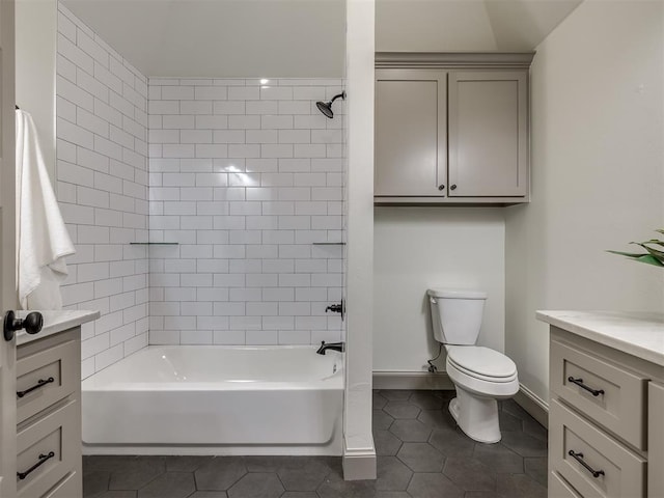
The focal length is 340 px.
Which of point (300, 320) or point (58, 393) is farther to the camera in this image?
point (300, 320)

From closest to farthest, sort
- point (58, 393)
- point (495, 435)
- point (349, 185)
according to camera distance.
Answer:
point (58, 393) < point (349, 185) < point (495, 435)

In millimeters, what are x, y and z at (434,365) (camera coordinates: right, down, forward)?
(797, 910, 2641)

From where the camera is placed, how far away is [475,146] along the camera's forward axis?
227 centimetres

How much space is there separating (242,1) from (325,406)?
250cm

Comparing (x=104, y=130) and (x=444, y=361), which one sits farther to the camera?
(x=444, y=361)

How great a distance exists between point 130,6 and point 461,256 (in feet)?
9.08

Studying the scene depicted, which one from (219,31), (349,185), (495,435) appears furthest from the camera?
(219,31)

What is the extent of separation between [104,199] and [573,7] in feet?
9.54

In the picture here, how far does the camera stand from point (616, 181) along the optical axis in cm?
160

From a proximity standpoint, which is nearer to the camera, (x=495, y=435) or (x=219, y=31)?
(x=495, y=435)

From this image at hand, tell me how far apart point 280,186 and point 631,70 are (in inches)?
80.7

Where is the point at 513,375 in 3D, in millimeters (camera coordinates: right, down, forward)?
(986, 686, 1845)

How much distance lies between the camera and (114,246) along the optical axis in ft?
7.16

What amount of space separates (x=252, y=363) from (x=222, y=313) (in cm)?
44

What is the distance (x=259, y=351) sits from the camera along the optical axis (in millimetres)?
2504

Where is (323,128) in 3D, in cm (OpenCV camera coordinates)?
(-7, -91, 256)

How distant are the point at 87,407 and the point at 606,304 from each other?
267 centimetres

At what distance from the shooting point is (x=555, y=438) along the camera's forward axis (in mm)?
1058

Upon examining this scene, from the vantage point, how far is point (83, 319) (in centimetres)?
110

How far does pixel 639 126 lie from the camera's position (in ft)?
4.86

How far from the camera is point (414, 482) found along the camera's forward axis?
5.24 ft

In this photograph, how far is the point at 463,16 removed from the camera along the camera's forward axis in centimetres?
225
